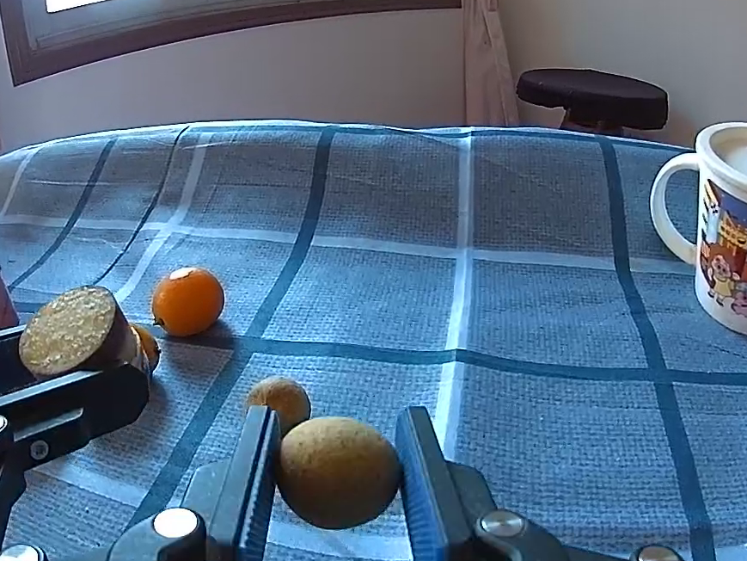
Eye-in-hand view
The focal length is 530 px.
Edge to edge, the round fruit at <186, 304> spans 0.04 metres.
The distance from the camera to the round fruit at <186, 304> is 0.27 metres.
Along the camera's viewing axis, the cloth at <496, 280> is 0.30 metres out.
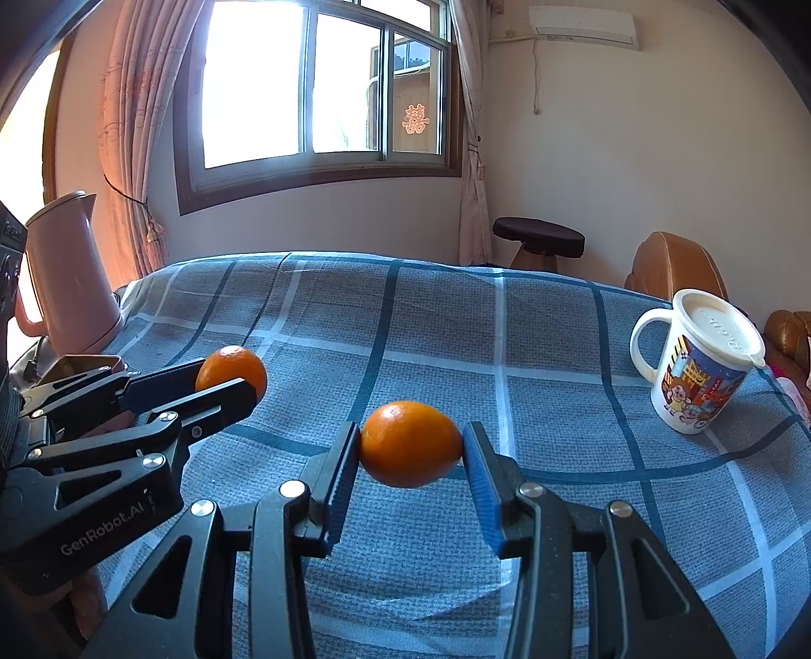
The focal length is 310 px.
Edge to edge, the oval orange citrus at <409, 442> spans 0.04 metres.
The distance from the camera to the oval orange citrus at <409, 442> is 0.11 metres.
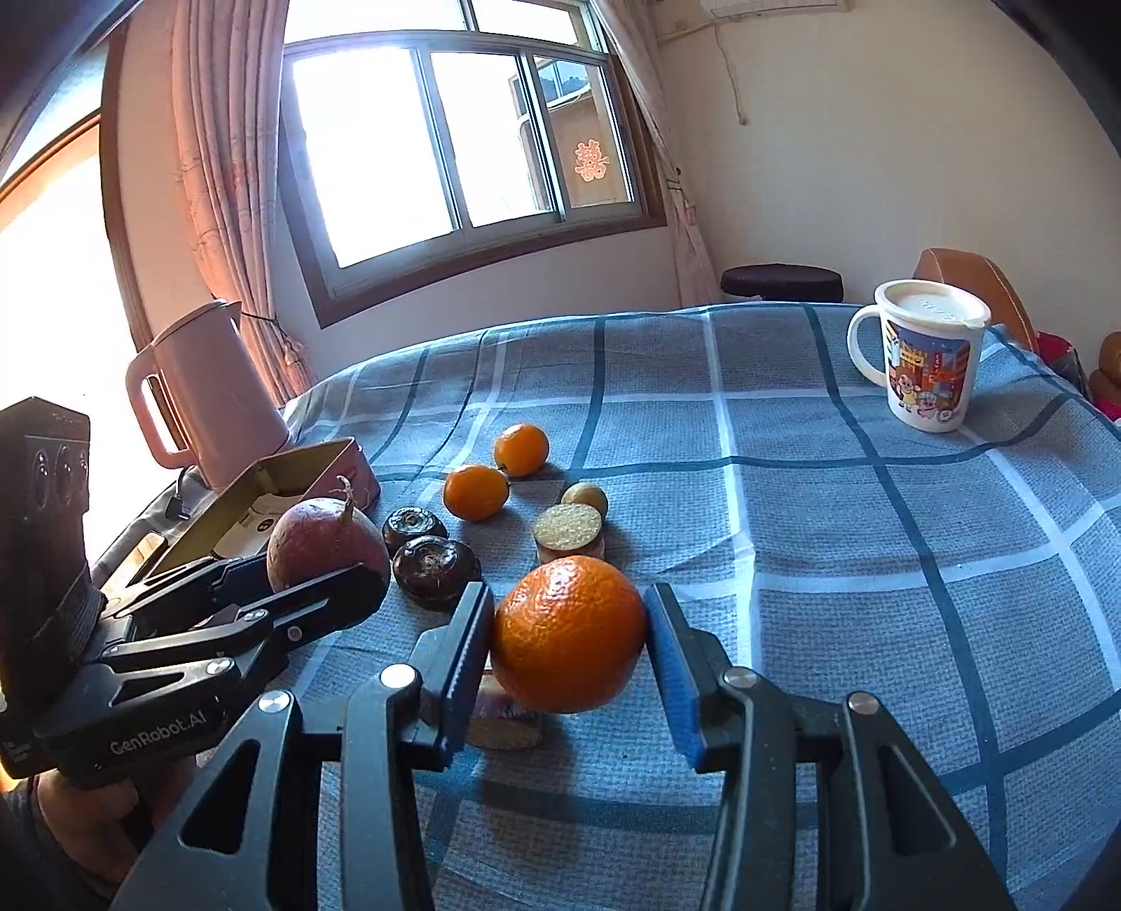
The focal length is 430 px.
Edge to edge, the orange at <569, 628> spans 0.04 metres.
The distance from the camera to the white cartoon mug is 0.22 metres.
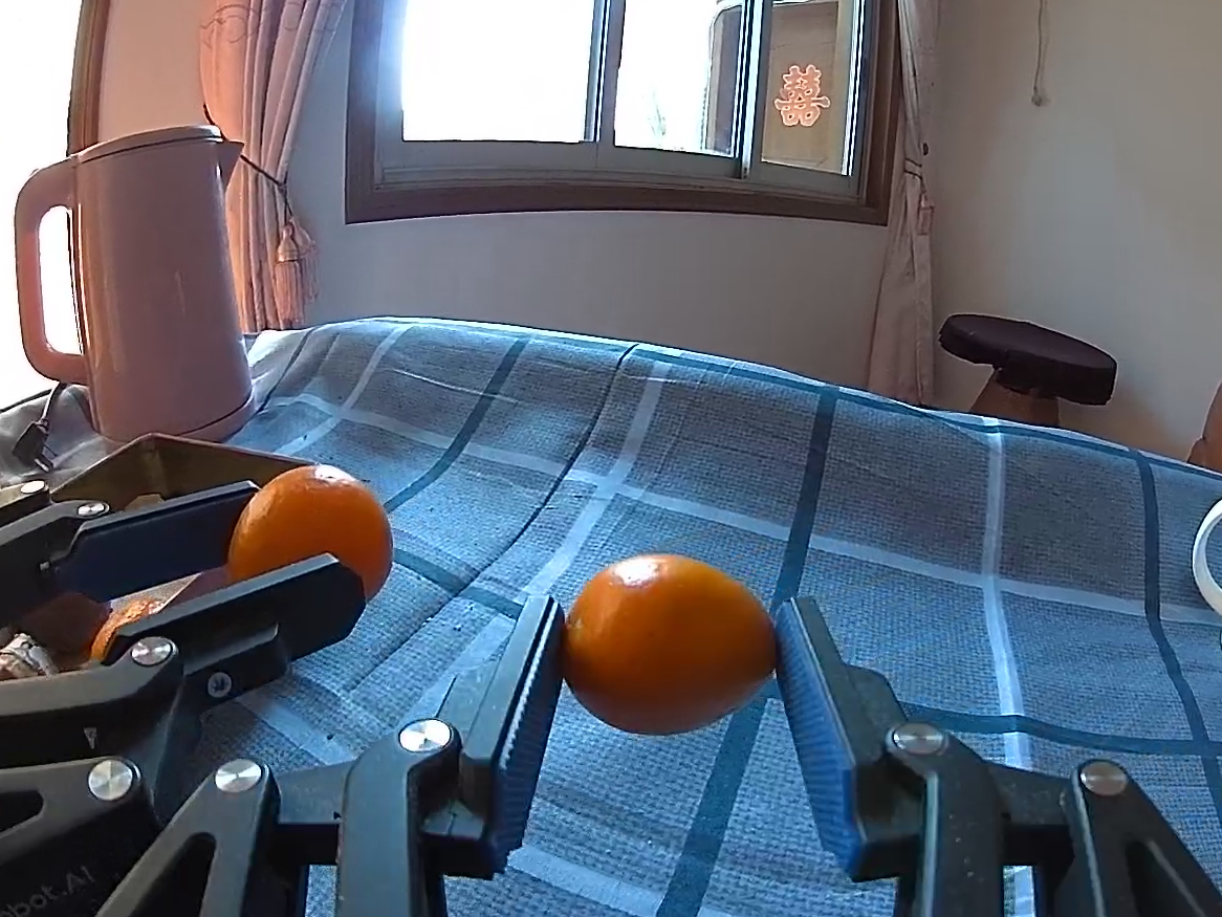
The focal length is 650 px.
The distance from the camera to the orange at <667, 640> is 0.11 metres.
